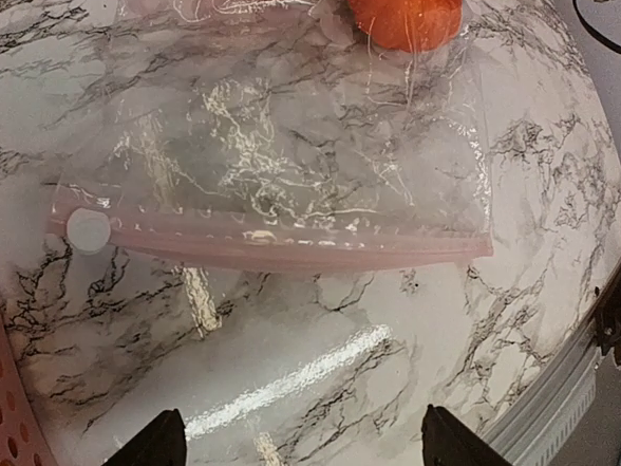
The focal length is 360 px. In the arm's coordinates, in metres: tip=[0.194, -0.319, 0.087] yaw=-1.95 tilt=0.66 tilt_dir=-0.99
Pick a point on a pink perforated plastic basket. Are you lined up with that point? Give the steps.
Pink perforated plastic basket: pixel (15, 444)
Spot straight below the gripper: (238, 371)
Offset right in the image ≈ -0.100 m
Offset up in the image ≈ -0.021 m
Image right, in the arm's axes = (cos(yaw), sin(yaw)) = (cos(-1.95), sin(-1.95)) = (-0.370, -0.929)
Image up, in the arm's axes = (-sin(yaw), cos(yaw)) = (0.929, -0.370)
Move = offset right * image right + offset up * image up = -0.100 * (-0.370, -0.929) + (-0.021) * (0.929, -0.370) = (0.017, 0.101) m
New position = tip + move = (0.194, -0.319) + (0.017, 0.101) = (0.211, -0.218) m
Distance to move = sqrt(0.017^2 + 0.101^2) = 0.102 m
Lined up (within 0.02 m)? 0.102 >= 0.02, so no
